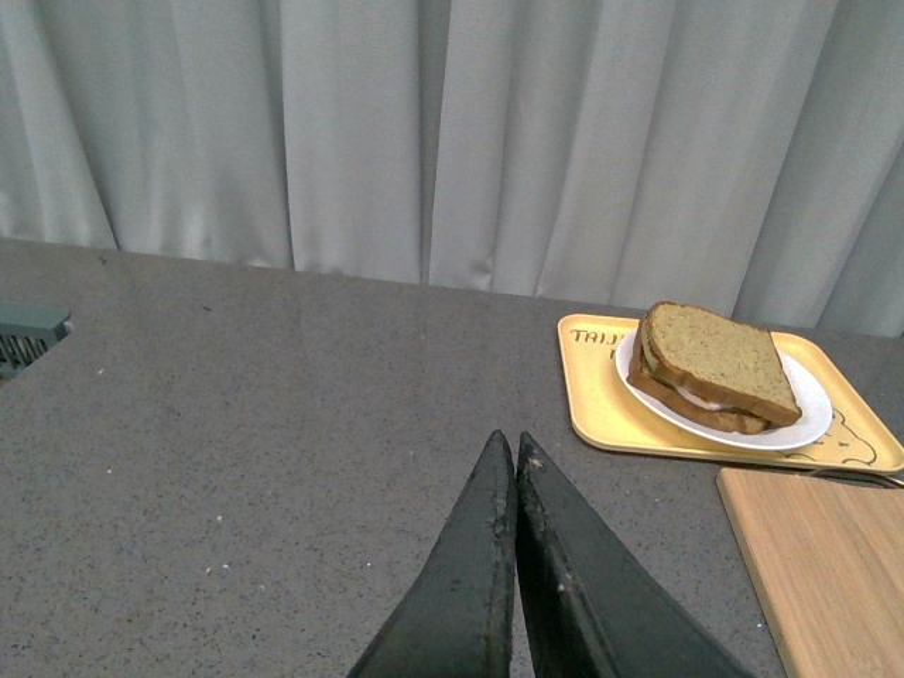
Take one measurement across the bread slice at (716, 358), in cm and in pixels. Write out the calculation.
Physical size ≈ 14.4 cm
Edges: (643, 333), (789, 383)
Size in the image = √((789 - 643)² + (383 - 333)²) = 154 px
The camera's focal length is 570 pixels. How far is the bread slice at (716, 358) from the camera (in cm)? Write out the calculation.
Depth = focal length × physical size / size in the image = 570 × 14.4 / 154 = 53.3 cm
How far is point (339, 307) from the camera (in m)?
0.694
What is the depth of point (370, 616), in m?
0.360
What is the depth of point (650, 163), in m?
0.634
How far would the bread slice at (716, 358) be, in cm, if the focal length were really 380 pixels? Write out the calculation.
Depth = focal length × physical size / size in the image = 380 × 14.4 / 154 = 35.5 cm
